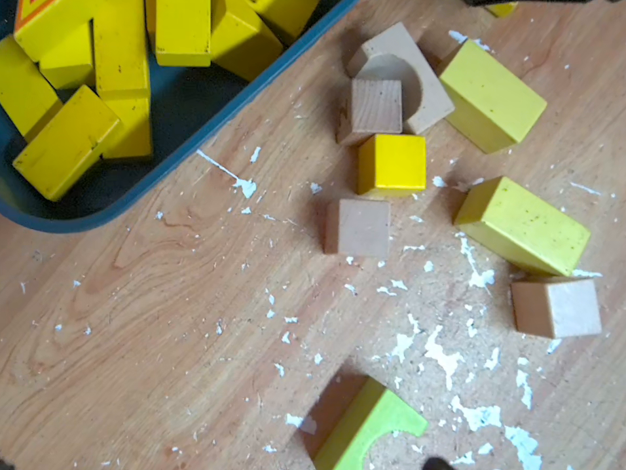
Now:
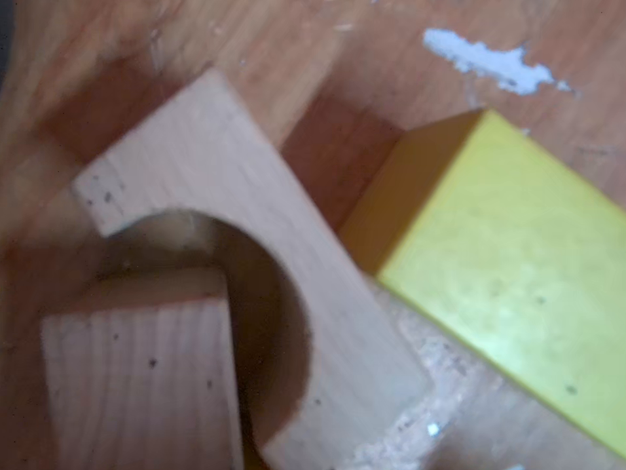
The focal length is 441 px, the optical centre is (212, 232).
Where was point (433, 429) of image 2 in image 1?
[451, 162]
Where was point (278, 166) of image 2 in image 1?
[415, 47]
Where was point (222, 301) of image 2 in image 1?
[399, 81]
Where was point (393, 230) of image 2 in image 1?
[443, 69]
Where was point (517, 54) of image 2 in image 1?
[478, 42]
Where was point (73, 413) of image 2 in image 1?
[358, 104]
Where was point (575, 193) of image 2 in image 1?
[490, 61]
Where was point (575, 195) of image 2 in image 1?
[490, 62]
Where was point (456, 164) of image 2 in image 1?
[460, 51]
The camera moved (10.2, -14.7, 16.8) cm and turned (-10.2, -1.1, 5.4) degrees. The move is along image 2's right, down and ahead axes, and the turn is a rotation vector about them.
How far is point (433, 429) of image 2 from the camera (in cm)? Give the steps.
In image 1: (451, 162)
Lens distortion: small, but non-square pixels can throw off triangulation
Depth by eye: about 9.9 cm
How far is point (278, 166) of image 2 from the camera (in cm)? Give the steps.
In image 1: (415, 47)
Lens distortion: small, but non-square pixels can throw off triangulation
Depth by eye: about 6.6 cm
